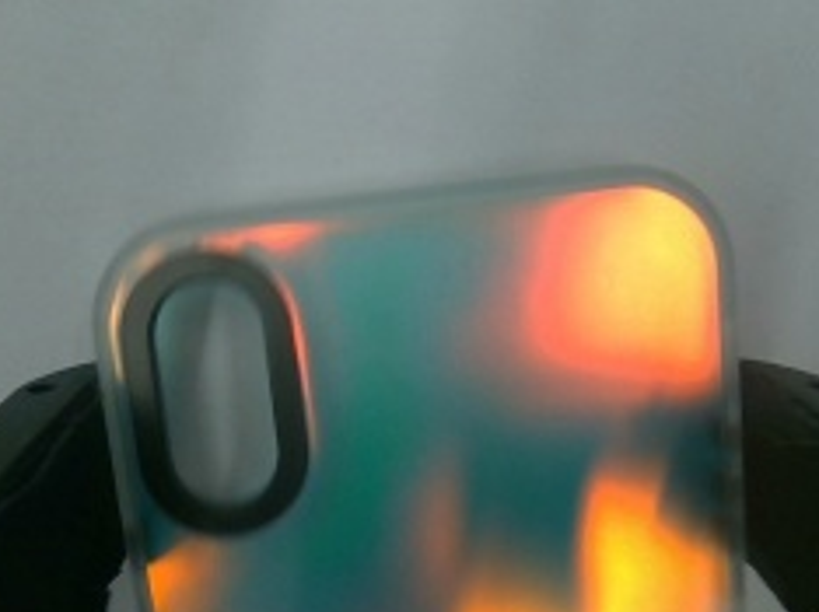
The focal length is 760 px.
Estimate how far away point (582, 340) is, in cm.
8.0
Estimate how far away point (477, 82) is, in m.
0.095
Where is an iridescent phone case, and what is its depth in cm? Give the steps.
Pixel: (446, 606)
Opposite edges: (120, 484), (733, 470)
Apparent span = √((733 - 120)² + (484 - 470)²) = 613 px
Actual span ≈ 6.6 cm
Depth = focal length · actual span / apparent span = 760 · 6.6 / 613 = 8.2 cm
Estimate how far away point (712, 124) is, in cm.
9.6
